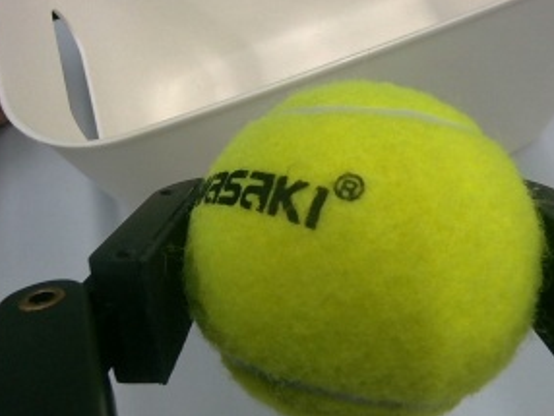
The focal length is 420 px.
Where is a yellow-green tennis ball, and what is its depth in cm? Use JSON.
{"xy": [365, 244], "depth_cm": 6.7}
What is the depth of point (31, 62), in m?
0.158
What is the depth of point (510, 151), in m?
0.267
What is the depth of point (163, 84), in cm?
30.2
